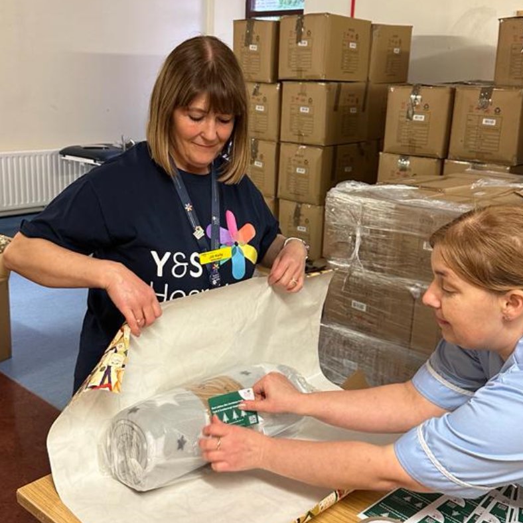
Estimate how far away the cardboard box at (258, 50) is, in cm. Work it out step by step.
Edges: (256, 19), (256, 83)
Actual span ≈ 40.4 cm
Apparent span = 83 - 19 = 64 px
Focal length ≈ 670 px
Distance = focal length * actual span / apparent span = 670 * 40.4 / 64 = 422.9 cm
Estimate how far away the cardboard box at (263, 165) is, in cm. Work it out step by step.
Edges: (268, 140), (265, 196)
Actual span ≈ 36.3 cm
Apparent span = sqrt((268 - 265)^2 + (196 - 140)^2) = 56 px
Distance = focal length * actual span / apparent span = 670 * 36.3 / 56 = 434.3 cm
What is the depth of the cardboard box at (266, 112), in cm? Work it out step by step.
Edges: (264, 83), (262, 140)
Actual span ≈ 36.6 cm
Apparent span = sqrt((264 - 262)^2 + (140 - 83)^2) = 57 px
Distance = focal length * actual span / apparent span = 670 * 36.6 / 57 = 430.2 cm
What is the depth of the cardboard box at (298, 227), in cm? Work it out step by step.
Edges: (310, 204), (310, 259)
Actual span ≈ 34.7 cm
Apparent span = 259 - 204 = 55 px
Distance = focal length * actual span / apparent span = 670 * 34.7 / 55 = 422.7 cm
